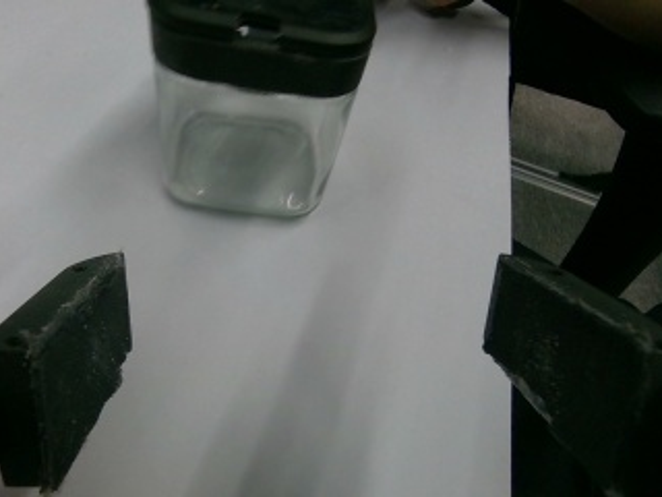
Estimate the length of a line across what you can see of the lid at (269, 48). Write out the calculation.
Actual size ~ 6.9 cm
Edges: (154, 48), (369, 48)
Size in pixels = 369 - 154 = 215 px
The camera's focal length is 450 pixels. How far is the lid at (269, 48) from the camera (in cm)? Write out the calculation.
Distance from the camera = focal length * actual size / size in pixels = 450 * 6.9 / 215 = 14.4 cm
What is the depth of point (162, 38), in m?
0.139
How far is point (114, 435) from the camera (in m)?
0.142
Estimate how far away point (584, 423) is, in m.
0.071
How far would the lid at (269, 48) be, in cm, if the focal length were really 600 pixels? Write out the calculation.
Distance from the camera = focal length * actual size / size in pixels = 600 * 6.9 / 215 = 19.3 cm
